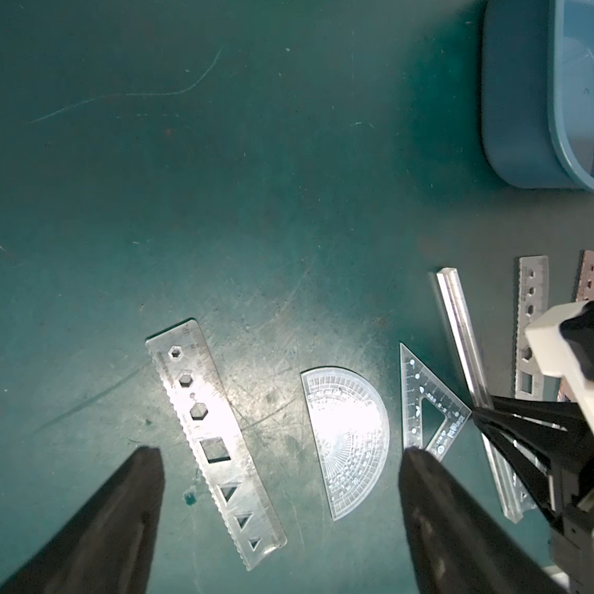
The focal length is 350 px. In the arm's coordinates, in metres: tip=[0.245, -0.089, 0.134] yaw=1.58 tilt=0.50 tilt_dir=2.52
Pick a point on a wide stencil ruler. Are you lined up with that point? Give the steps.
Wide stencil ruler: pixel (181, 356)
Where the gripper would land: (220, 346)
Error right in the image ≈ -0.023 m
Error up in the image ≈ -0.003 m
Image right, in the arm's axes = (cos(yaw), sin(yaw)) = (cos(1.58), sin(1.58)) = (-0.009, 1.000)
Image up, in the arm's axes = (-sin(yaw), cos(yaw)) = (-1.000, -0.009)
Move = error right × image right + error up × image up = -0.023 × (-0.009, 1.000) + (-0.003) × (-1.000, -0.009) = (0.003, -0.023) m
Goal = tip + move = (0.245, -0.089) + (0.003, -0.023) = (0.248, -0.112) m
Distance to move = √(0.003² + (-0.023)²) = 0.023 m
Lined up (within 0.02 m)? 0.023 ≥ 0.02, so no
